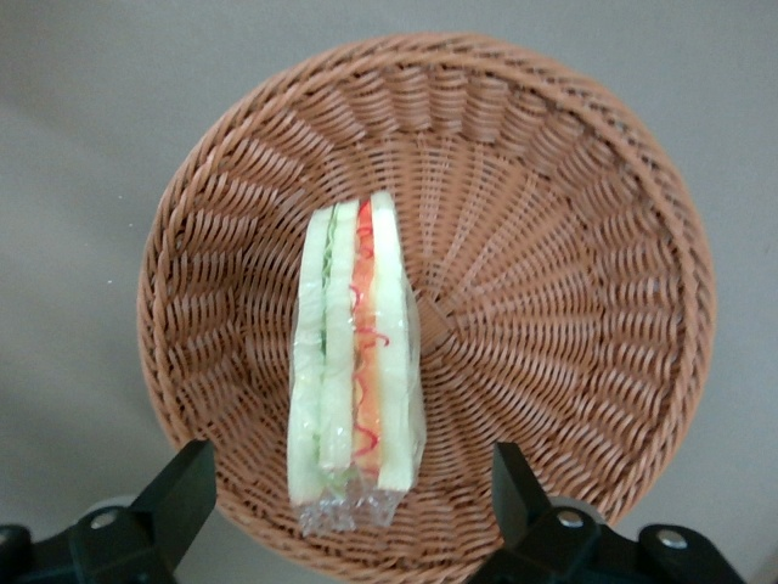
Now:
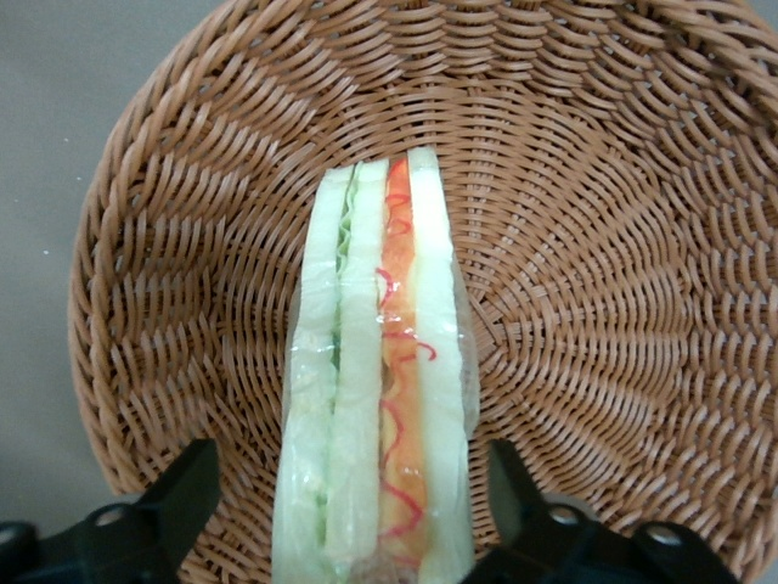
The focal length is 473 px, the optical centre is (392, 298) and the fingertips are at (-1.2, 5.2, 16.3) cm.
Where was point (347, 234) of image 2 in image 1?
[329, 260]
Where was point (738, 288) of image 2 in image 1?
[628, 279]
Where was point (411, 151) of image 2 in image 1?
[374, 194]
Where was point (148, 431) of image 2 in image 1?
[197, 409]
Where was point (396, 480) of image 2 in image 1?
[362, 422]
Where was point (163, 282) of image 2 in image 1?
[200, 300]
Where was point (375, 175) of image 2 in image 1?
[348, 214]
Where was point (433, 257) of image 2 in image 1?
[388, 275]
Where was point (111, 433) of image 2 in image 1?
[172, 411]
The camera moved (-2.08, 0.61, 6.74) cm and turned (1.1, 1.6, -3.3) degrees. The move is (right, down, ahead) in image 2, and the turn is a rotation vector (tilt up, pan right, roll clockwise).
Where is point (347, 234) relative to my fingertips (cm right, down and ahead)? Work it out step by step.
Match in image 1: (329, 260)
Lens distortion: small
Without the rotation = (329, 260) rotated by (-1.1, -1.6, 3.3) degrees = (318, 265)
Parallax in y = 265 − 234 = 31 px
Pixels from centre = 265 − 298 = -33 px
Depth = (focal length × move down − pixels from centre × move ahead) / parallax = (473 × 0.61 − (-33) × 6.74) / 31 = (288.53 − (-222.42)) / 31 = 510.95 / 31 = 16.5 cm
Right of the camera = (x − centre x) × depth / focal length = (347 − 392) × 16.5 / 473 = -1.6 cm
Down from the camera = (y − centre y) × depth / focal length = (234 − 298) × 16.5 / 473 = -2.2 cm
Offset = (right, down, depth) − fingertips = (-1.6, -2.2, 16.5) − (-1.2, 5.2, 16.3) = (-0.4, -7.4, 0.2) cm
Between the fingers? no
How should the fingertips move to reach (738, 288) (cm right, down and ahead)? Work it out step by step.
Match in image 1: (628, 279)
Lens distortion: small
Without the rotation = (628, 279) rotated by (-1.1, -1.6, 3.3) degrees = (612, 301)
Parallax in x = 612 − 738 = -126 px
Pixels from centre = 612 − 392 = 220 px
Depth = (focal length × move right − pixels from centre × move ahead) / parallax = (473 × (-2.08) − 220 × 6.74) / (-126) = (-983.84 − 1482.8) / (-126) = -2466.64 / (-126) = 19.6 cm
Right of the camera = (x − centre x) × depth / focal length = (738 − 392) × 19.6 / 473 = 14.3 cm
Down from the camera = (y − centre y) × depth / focal length = (288 − 298) × 19.6 / 473 = -0.4 cm
Offset = (right, down, depth) − fingertips = (14.3, -0.4, 19.6) − (-1.2, 5.2, 16.3) = (15.5, -5.6, 3.3) cm
Between the fingers? no
